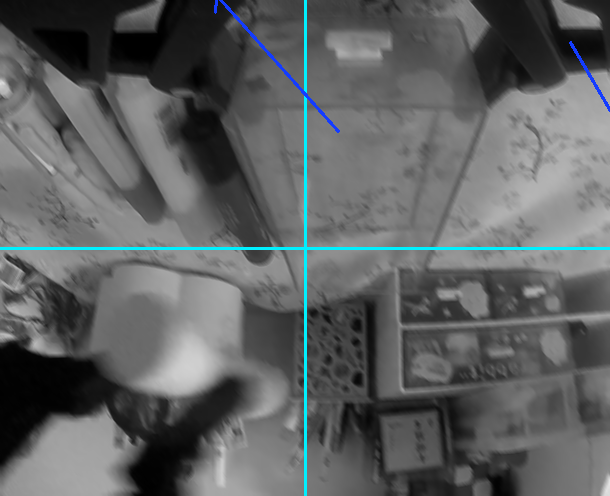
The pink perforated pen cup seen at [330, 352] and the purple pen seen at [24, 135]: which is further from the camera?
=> The pink perforated pen cup is more distant.
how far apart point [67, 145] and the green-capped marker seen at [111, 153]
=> approx 3.6 centimetres
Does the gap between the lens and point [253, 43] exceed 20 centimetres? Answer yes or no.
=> no
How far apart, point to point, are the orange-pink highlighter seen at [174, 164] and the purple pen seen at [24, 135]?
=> Estimated: 7.8 centimetres.
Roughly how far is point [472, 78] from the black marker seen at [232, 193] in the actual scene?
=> About 12.2 centimetres, straight-line.
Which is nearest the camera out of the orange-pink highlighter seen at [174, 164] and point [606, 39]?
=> It looks like point [606, 39] is nearer.
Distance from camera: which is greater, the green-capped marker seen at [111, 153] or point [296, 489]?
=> That's point [296, 489].
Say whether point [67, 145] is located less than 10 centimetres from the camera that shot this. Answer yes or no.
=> no
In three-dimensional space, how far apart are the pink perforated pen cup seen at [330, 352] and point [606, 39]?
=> I'd say 36.1 centimetres.
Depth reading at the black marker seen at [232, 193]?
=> I'd estimate 19.5 centimetres.
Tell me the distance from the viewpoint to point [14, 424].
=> I'd say 11.9 centimetres.
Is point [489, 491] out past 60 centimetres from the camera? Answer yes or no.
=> no
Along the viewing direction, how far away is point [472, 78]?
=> I'd say 10.4 centimetres.
